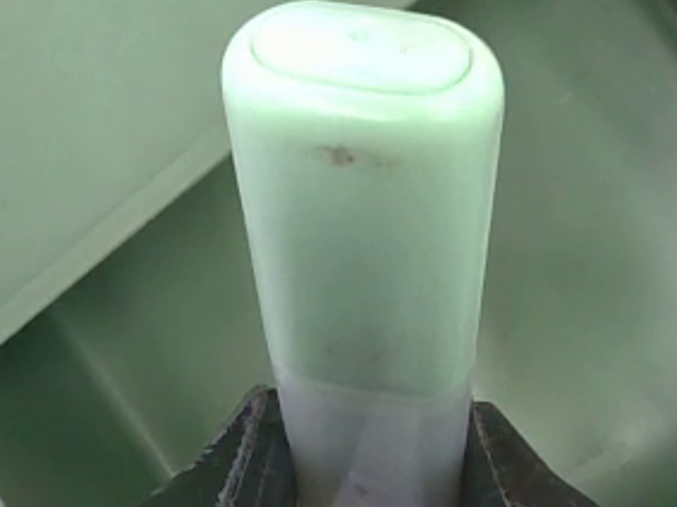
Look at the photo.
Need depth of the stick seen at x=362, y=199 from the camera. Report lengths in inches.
3.0 in
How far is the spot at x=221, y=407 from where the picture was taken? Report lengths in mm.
259 mm
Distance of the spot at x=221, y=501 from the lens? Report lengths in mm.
96 mm
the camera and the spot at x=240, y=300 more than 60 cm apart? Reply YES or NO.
NO
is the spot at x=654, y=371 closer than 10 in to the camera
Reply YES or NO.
YES
